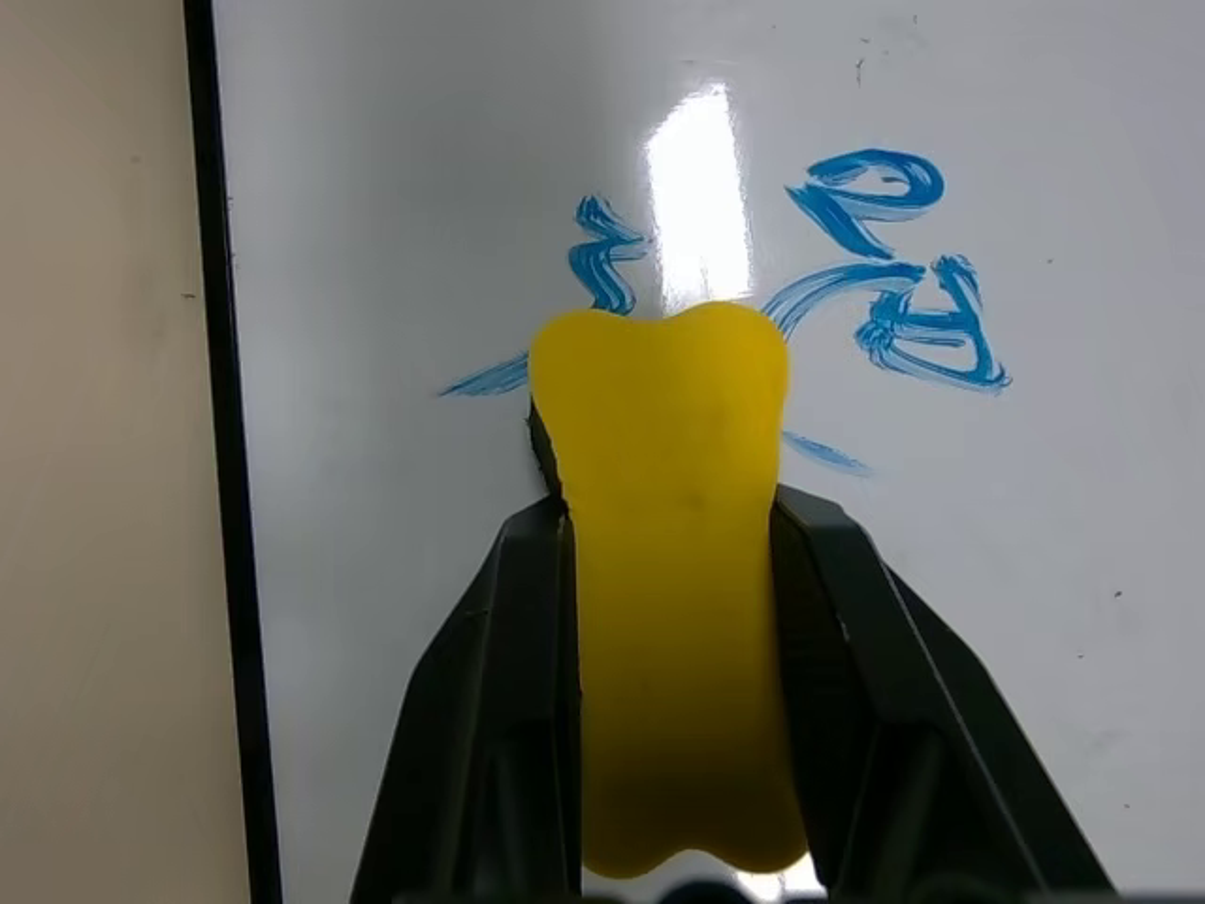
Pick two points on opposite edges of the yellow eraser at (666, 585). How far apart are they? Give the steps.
True span: about 6.0 cm
Edge pixels: (656, 321), (677, 851)
Span in pixels = sqrt((677 - 656)^2 + (851 - 321)^2) = 530 px
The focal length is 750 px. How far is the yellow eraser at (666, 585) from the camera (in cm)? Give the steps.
Distance = focal length * true span / span in pixels = 750 * 6.0 / 530 = 8.5 cm
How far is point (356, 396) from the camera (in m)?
0.115
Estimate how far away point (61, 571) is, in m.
0.110
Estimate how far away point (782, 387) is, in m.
0.091
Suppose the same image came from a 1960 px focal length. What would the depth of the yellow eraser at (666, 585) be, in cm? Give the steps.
Distance = focal length * true span / span in pixels = 1960 * 6.0 / 530 = 22.2 cm
